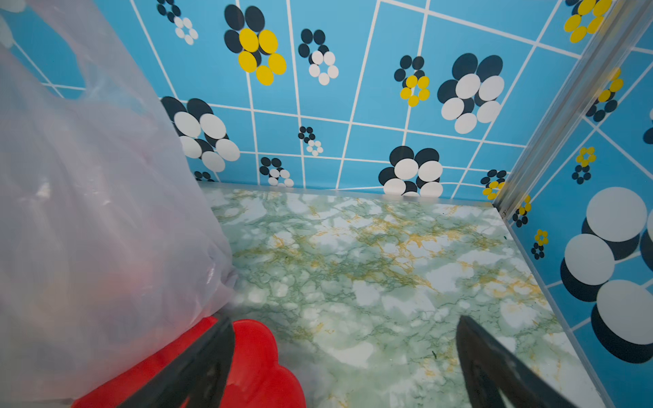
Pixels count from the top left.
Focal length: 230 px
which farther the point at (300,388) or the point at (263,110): The point at (263,110)
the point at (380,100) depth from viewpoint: 0.45 m
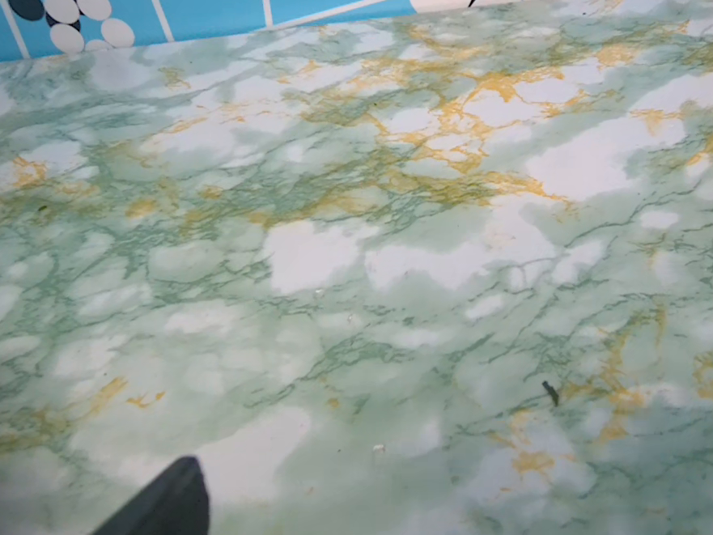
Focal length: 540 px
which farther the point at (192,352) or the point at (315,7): The point at (315,7)
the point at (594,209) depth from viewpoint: 0.24 m
